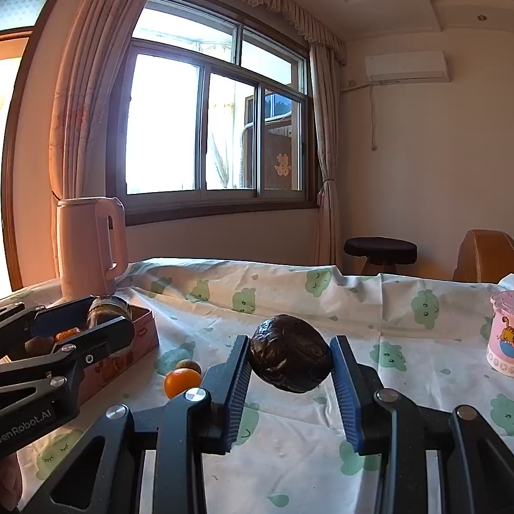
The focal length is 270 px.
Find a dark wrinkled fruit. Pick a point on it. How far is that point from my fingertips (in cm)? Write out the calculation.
Where the fingertips would meet: pixel (290, 347), depth ≈ 12.9 cm
Dark wrinkled fruit: pixel (289, 355), depth ≈ 10.1 cm
Ahead = object depth − fingertip depth = 10.1 − 12.9 = -2.8 cm
Right of the fingertips ≈ -0.1 cm
Down from the fingertips ≈ -0.5 cm
Total distance = √(ahead² + right² + down²) = √((-2.8)² + (-0.1)² + (-0.5)²) = 2.8 cm
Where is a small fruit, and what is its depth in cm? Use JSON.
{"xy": [180, 380], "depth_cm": 22.3}
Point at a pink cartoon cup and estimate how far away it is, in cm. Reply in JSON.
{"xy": [508, 345], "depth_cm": 23.2}
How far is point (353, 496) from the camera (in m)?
0.132
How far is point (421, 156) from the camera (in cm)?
205.2
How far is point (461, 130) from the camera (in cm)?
175.9
